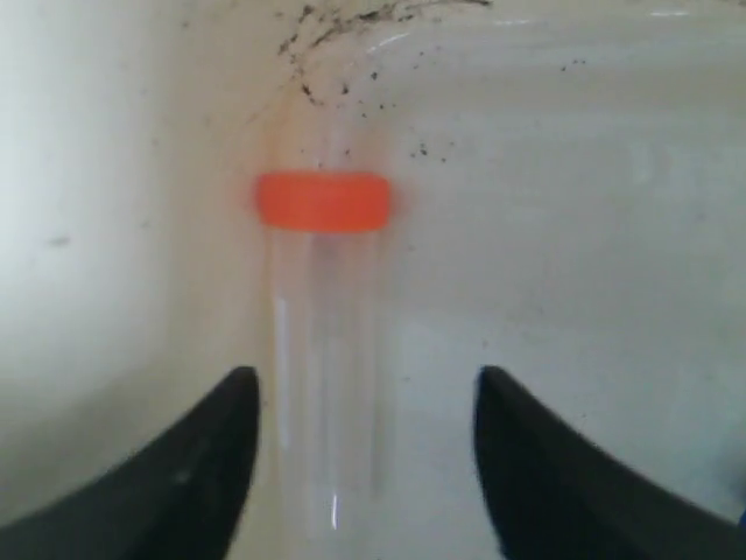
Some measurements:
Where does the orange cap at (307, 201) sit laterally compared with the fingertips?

The lateral shift required before the jaws line up with the orange cap at (307, 201) is 15mm left.

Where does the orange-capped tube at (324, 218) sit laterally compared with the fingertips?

The lateral shift required before the jaws line up with the orange-capped tube at (324, 218) is 11mm left.

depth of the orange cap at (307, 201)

From the viewpoint of this photo, the orange cap at (307, 201) is 141mm away.

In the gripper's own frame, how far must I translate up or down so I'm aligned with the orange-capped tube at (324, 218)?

The up/down offset of the orange-capped tube at (324, 218) from the tool axis, in the gripper's frame, is 31mm up.

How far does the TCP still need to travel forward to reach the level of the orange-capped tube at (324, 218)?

The approach depth from the fingertips to the orange-capped tube at (324, 218) is about 34mm.

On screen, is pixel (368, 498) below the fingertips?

Yes.

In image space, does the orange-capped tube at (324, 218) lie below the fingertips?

No.

